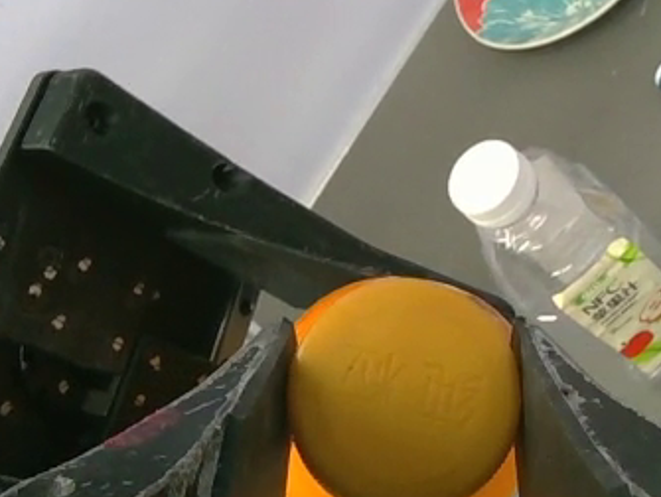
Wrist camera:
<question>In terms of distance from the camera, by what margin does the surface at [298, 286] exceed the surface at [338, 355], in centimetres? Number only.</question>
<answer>8.4</answer>
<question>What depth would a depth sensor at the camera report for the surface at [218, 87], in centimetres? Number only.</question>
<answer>79.0</answer>
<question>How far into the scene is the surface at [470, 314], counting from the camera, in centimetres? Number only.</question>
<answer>12.4</answer>
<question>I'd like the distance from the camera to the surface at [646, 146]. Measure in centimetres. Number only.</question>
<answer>56.7</answer>
